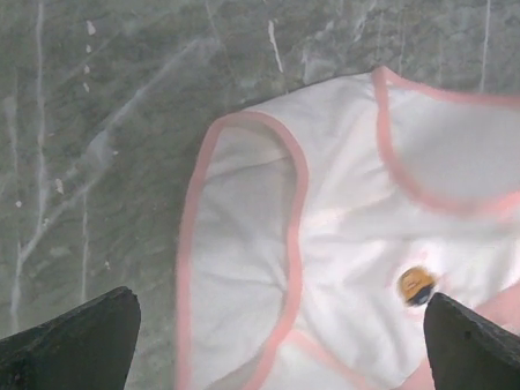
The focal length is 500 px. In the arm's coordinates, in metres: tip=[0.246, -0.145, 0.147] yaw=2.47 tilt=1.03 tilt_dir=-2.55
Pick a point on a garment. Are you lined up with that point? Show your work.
Garment: pixel (387, 190)
Where the gripper would land, going straight down: (175, 287)
Gap right in the image ≈ 0.135 m
Gap up in the image ≈ 0.064 m
Image right, in the arm's axes = (cos(yaw), sin(yaw)) = (cos(2.47), sin(2.47)) = (-0.783, 0.622)
Image up, in the arm's axes = (-sin(yaw), cos(yaw)) = (-0.622, -0.783)
Move = gap right * image right + gap up * image up = 0.135 * (-0.783, 0.622) + 0.064 * (-0.622, -0.783) = (-0.146, 0.034) m
Goal = tip + move = (0.246, -0.145) + (-0.146, 0.034) = (0.100, -0.111) m
Length of the move = sqrt((-0.146)^2 + 0.034^2) = 0.150 m
Lined up (within 0.02 m)? 0.150 >= 0.02, so no
